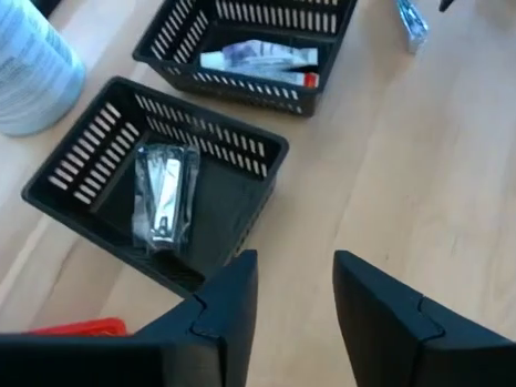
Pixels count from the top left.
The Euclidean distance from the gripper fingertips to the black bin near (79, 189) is 23 centimeters.
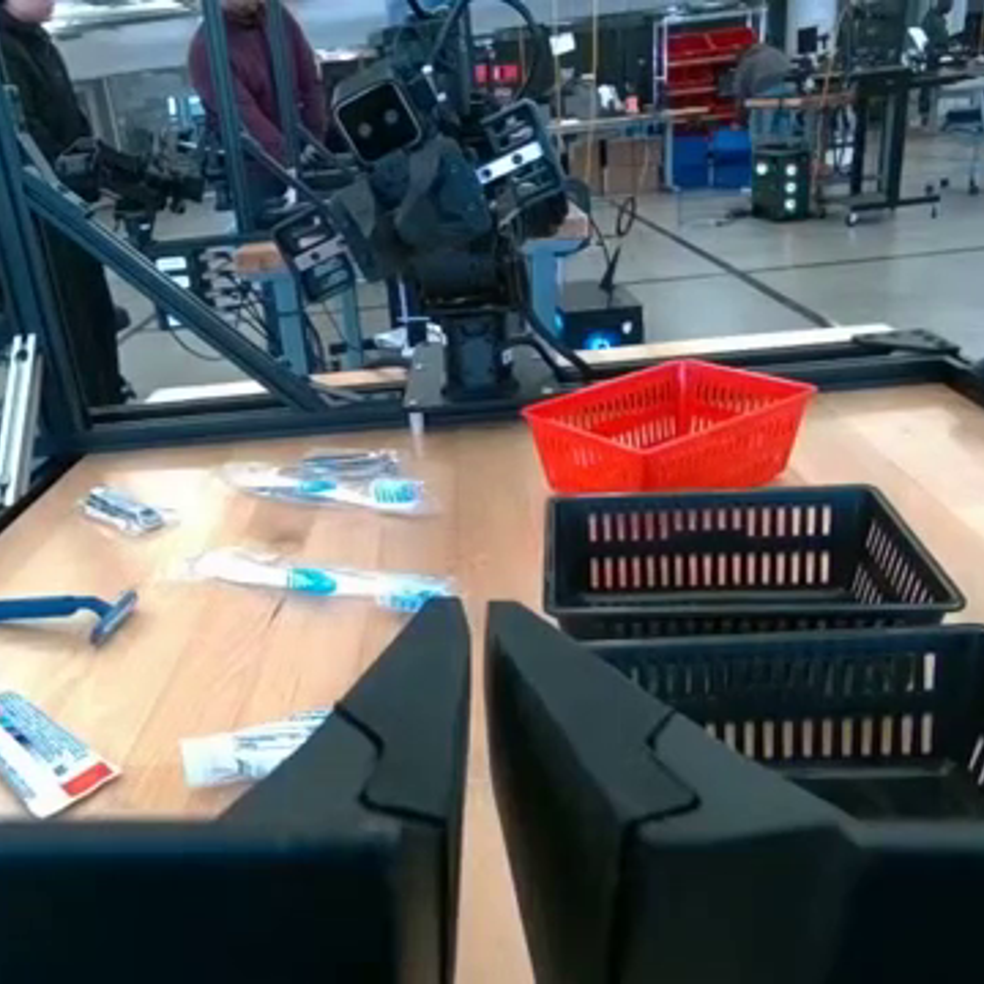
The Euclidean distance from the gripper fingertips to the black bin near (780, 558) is 37 centimeters.
